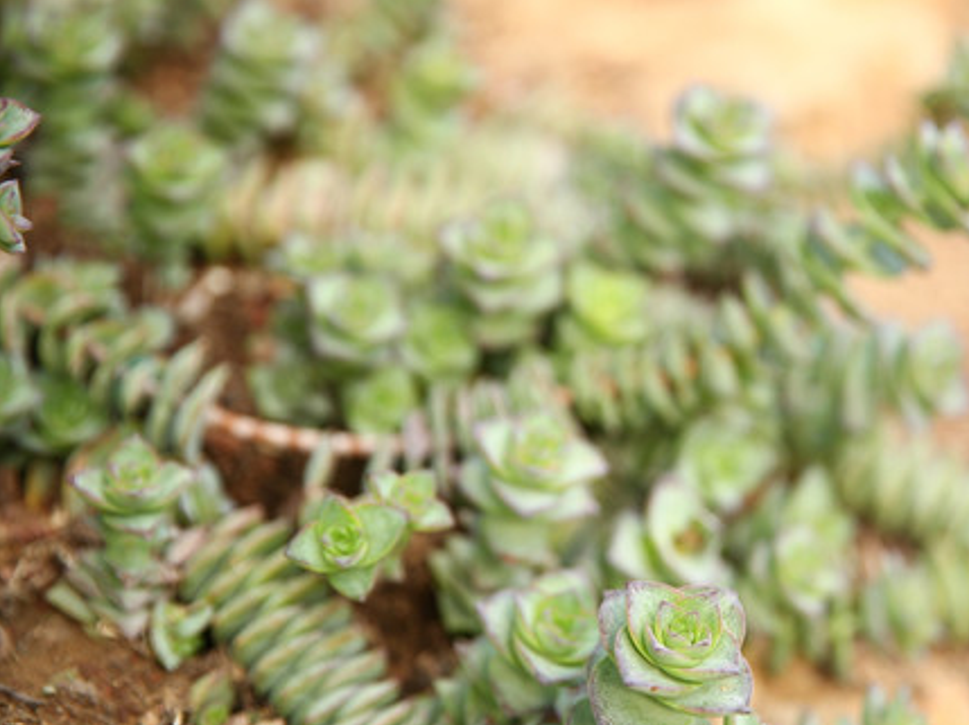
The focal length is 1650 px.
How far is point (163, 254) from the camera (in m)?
0.426
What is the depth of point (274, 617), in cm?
34.1
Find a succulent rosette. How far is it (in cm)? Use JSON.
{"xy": [660, 683], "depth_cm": 29.0}
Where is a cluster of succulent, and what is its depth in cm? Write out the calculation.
Pixel: (134, 547)
Edge pixels: (118, 432), (163, 665)
Size in pixels = √((163 − 118)² + (665 − 432)²) = 237 px
Actual size ≈ 4.9 cm
Depth = focal length × actual size / size in pixels = 1650 × 4.9 / 237 = 34.1 cm
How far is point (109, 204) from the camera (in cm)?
42.9
